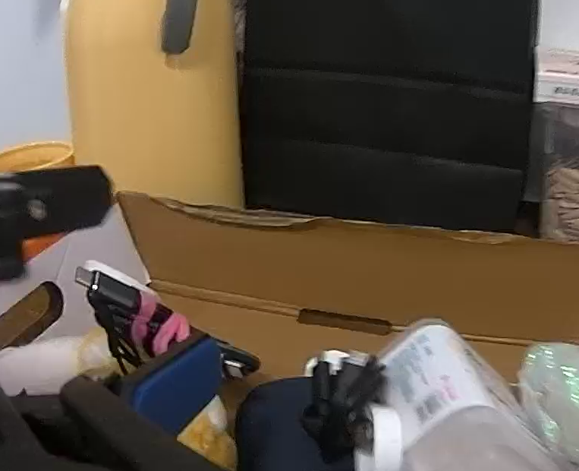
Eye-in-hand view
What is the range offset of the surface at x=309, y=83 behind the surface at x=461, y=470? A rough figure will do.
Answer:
31 centimetres
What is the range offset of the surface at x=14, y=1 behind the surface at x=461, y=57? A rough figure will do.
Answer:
36 centimetres
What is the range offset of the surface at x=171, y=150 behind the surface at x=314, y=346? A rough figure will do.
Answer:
7 centimetres
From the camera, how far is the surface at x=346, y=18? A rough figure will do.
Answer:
44 centimetres
